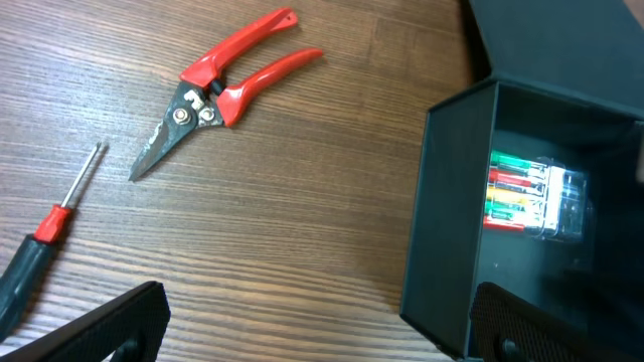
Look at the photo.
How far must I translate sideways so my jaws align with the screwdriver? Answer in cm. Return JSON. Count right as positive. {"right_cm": -18.7}
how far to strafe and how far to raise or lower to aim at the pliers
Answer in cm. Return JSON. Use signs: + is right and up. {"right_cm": -8.3, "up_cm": 1.8}
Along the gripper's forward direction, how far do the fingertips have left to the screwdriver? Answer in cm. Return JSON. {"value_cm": 9.3}
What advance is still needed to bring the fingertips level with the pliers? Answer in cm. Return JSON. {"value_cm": 16.8}
